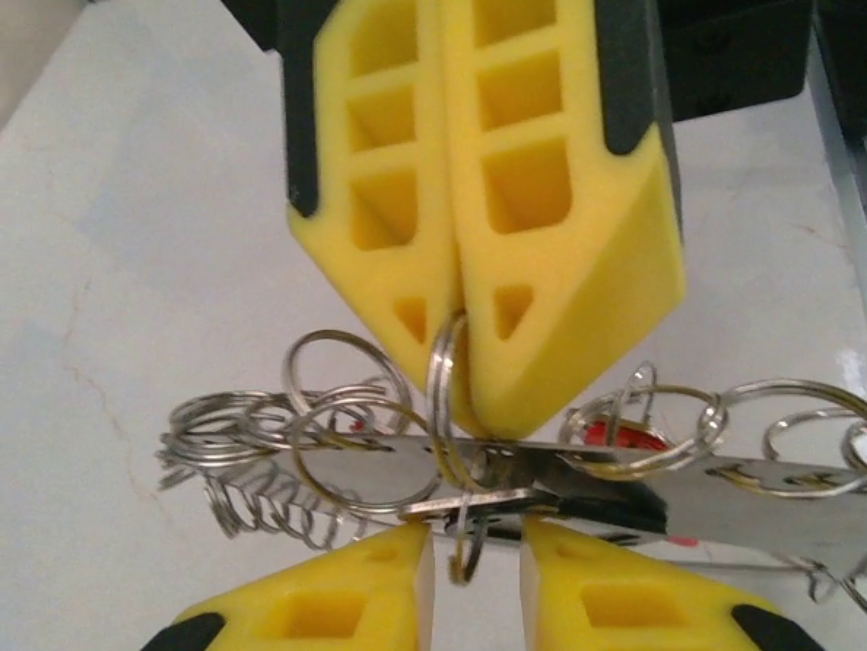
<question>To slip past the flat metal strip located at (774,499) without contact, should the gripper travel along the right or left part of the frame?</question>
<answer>left</answer>
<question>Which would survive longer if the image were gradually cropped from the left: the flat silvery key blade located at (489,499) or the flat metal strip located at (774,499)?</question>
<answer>the flat metal strip</answer>
